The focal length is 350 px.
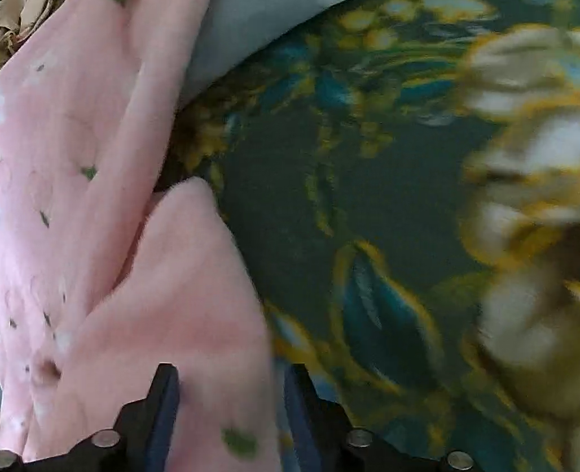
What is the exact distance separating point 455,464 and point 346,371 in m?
0.061

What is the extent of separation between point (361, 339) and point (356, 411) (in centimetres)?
2.8

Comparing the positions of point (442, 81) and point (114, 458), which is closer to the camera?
point (114, 458)

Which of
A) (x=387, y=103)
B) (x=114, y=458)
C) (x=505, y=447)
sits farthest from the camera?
(x=387, y=103)

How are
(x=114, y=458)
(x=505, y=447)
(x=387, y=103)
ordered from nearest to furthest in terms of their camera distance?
(x=114, y=458) < (x=505, y=447) < (x=387, y=103)

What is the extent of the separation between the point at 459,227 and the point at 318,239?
0.173 ft

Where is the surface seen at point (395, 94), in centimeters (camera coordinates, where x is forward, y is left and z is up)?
(12.0, -4.1, 5.4)

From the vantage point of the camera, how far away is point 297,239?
0.135m

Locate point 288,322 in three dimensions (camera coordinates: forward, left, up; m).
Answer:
(0.134, 0.000, -0.034)

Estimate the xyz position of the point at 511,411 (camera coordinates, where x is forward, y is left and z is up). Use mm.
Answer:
(88, -78, -54)

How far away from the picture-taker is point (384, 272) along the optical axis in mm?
118

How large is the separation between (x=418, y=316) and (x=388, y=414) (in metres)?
0.037

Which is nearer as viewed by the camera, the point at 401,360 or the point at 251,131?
the point at 401,360

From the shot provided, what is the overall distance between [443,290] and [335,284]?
0.130 feet

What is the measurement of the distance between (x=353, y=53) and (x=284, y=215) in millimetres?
75

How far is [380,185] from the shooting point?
12.1 centimetres

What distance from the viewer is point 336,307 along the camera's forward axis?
12.5 cm

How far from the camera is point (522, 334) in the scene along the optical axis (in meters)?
0.091

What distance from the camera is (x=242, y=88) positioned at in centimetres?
15.5

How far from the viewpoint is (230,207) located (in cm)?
15.3

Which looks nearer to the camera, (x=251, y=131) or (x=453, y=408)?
(x=453, y=408)

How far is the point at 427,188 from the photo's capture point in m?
0.112

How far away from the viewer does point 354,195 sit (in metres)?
0.125
